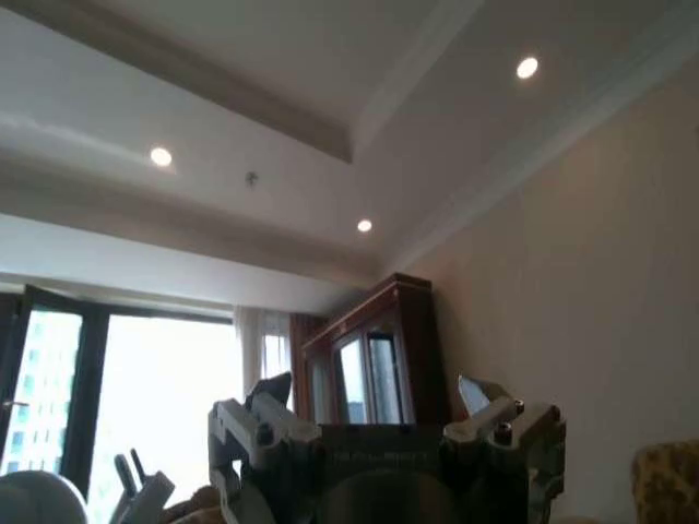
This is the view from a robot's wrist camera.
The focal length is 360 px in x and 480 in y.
Find the difference in distance from the camera, point (187, 343) versus point (541, 190).
1.37 m

Distance of point (130, 96) from the lens?
1.82 m

How far away does point (211, 305) sit from the point where this was shot?
3.90 m

